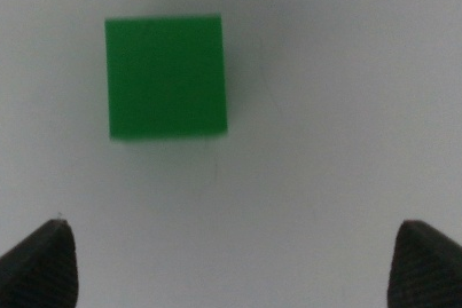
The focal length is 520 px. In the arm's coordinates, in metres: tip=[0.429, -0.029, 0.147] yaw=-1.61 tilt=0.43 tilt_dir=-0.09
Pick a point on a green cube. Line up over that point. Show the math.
Green cube: at (164, 49)
Where the gripper would land: (210, 208)
Gap right in the image ≈ -0.022 m
Gap up in the image ≈ 0.070 m
Image right, in the arm's axes = (cos(yaw), sin(yaw)) = (cos(-1.61), sin(-1.61)) = (-0.039, -0.999)
Image up, in the arm's axes = (-sin(yaw), cos(yaw)) = (0.999, -0.039)
Move = gap right × image right + gap up × image up = -0.022 × (-0.039, -0.999) + 0.070 × (0.999, -0.039) = (0.071, 0.019) m
New position = tip + move = (0.429, -0.029) + (0.071, 0.019) = (0.500, -0.010) m
Distance to move = √(0.071² + 0.019²) = 0.073 m
Lined up before the move (within 0.02 m)? 0.073 ≥ 0.02, so no
